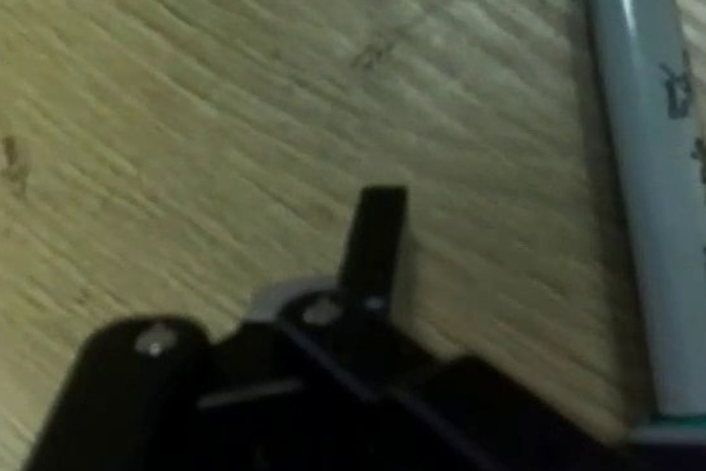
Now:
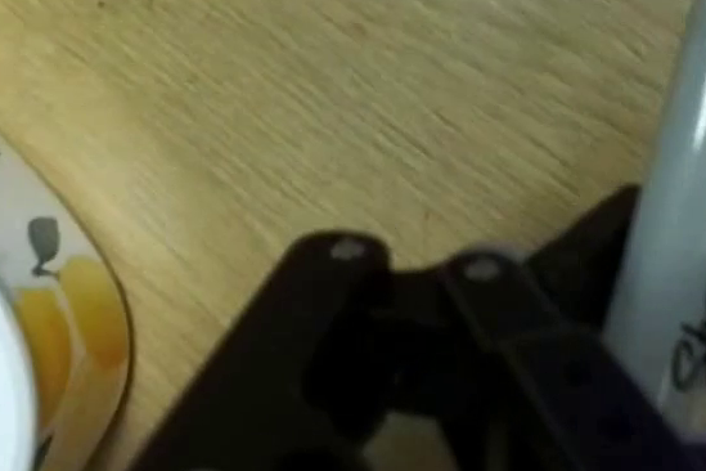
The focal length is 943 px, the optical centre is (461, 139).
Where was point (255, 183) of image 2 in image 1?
hidden
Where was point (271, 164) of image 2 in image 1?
hidden
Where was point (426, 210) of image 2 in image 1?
out of view
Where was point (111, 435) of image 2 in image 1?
out of view
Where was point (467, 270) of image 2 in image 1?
on the gripper
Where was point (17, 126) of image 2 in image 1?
out of view
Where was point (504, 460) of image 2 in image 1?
on the gripper
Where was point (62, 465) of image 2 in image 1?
out of view
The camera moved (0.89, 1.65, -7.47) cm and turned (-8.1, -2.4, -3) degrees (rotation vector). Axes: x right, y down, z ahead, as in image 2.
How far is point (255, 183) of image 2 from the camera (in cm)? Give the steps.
Match in image 1: hidden, so can't triangulate
Estimated depth ~ 25.6 cm
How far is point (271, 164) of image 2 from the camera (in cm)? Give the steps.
Match in image 1: hidden, so can't triangulate
Estimated depth ~ 25.5 cm
